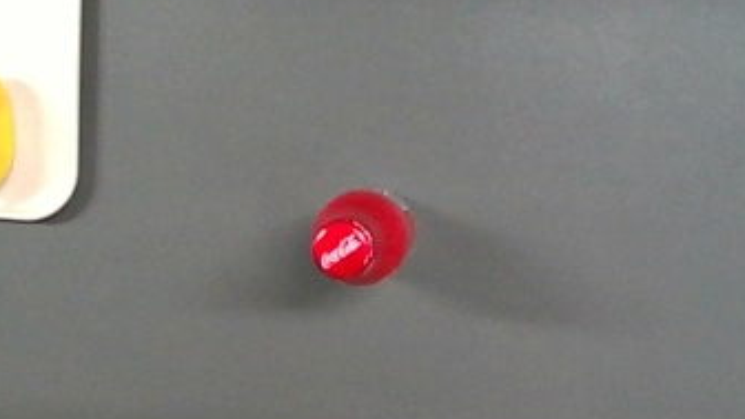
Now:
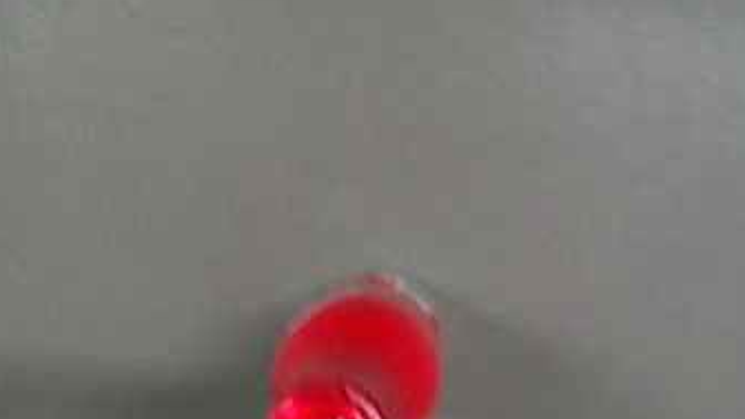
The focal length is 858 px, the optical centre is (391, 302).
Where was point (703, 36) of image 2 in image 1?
[573, 27]
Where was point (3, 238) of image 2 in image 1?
[127, 180]
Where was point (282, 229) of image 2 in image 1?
[308, 166]
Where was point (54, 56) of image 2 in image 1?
[156, 60]
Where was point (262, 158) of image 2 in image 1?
[293, 120]
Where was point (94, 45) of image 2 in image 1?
[181, 52]
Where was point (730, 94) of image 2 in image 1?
[592, 64]
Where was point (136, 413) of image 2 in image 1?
[218, 291]
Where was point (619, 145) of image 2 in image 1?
[523, 100]
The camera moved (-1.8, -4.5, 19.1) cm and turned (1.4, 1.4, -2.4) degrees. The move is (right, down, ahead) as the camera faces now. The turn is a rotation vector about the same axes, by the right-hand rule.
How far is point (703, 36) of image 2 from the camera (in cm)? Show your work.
Match in image 1: (573, 27)
Lens distortion: small
Without the rotation = (573, 27) rotated by (-1.4, -1.4, 2.4) degrees = (561, 59)
Disparity in x = 561 - 703 = -142 px
Pixels from centre = 561 - 391 = 170 px
Depth = (focal length * move right - pixels from centre * move ahead) / disparity = (858 * (-1.8) - 170 * 19.1) / (-142) = (-1544.4 - 3247) / (-142) = -4791.4 / (-142) = 33.7 cm
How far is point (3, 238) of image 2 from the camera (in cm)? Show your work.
Match in image 1: (127, 180)
Lens distortion: small
Without the rotation = (127, 180) rotated by (-1.4, -1.4, 2.4) degrees = (110, 189)
Disparity in x = 110 - 3 = 107 px
Pixels from centre = 110 - 391 = -281 px
Depth = (focal length * move right - pixels from centre * move ahead) / disparity = (858 * (-1.8) - (-281) * 19.1) / 107 = (-1544.4 - (-5367.1)) / 107 = 3822.7 / 107 = 35.7 cm
